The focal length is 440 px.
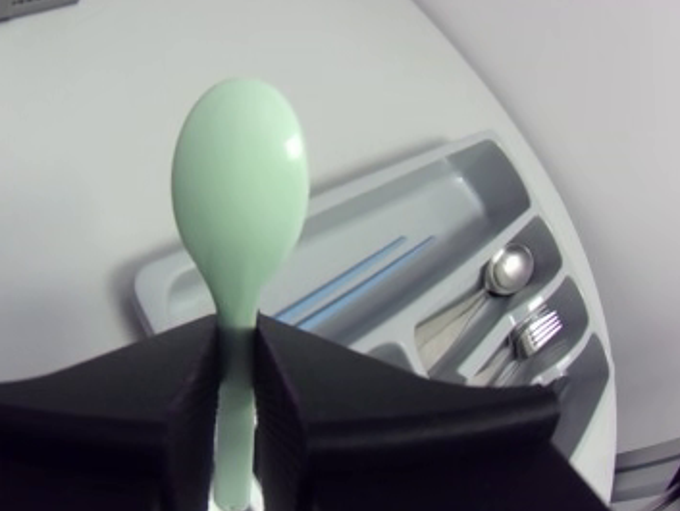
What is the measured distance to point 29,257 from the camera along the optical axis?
188 millimetres

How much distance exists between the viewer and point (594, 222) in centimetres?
59.7

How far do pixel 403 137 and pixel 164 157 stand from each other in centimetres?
23.6

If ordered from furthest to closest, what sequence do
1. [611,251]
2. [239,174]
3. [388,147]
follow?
1. [611,251]
2. [388,147]
3. [239,174]

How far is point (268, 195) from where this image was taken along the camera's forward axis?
0.09m

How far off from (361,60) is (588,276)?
0.42m

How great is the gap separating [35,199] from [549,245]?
419 mm

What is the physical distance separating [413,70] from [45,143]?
0.41 m

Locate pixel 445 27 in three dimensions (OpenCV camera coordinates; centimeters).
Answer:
(18.0, -34.0, 60.1)

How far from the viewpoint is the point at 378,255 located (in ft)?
1.07

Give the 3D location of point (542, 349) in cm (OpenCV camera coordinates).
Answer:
(19.6, 9.2, 38.1)

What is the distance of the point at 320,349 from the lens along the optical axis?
79 millimetres

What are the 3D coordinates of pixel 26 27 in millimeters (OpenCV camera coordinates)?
(-223, -166, 227)

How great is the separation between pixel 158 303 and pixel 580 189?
0.61m

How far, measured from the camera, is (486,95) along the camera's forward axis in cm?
57.8

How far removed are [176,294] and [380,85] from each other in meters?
0.31

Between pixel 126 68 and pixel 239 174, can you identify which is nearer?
pixel 239 174

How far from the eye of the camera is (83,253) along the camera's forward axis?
20.7 centimetres

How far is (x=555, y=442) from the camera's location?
0.33m

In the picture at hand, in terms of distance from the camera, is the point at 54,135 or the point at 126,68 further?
the point at 126,68

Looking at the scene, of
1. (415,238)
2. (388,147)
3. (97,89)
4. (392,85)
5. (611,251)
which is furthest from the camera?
(611,251)

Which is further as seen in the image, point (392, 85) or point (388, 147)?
point (392, 85)

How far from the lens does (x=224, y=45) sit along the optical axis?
1.076ft
